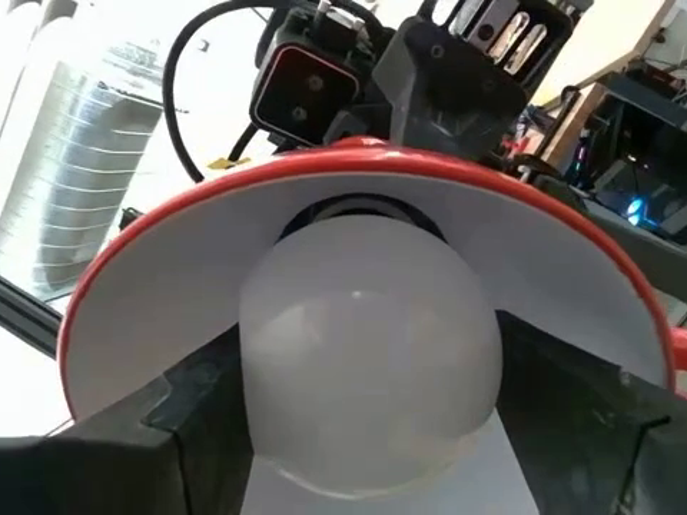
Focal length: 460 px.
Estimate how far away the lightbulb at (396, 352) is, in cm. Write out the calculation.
Physical size ≈ 4.8 cm
Edges: (244, 365), (500, 344)
Apparent size = sqrt((500 - 244)^2 + (365 - 344)^2) = 257 px
Distance from the camera = focal length * physical size / apparent size = 460 * 4.8 / 257 = 8.6 cm
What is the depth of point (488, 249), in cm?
10.2
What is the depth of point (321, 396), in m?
0.080
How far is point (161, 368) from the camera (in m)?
0.114
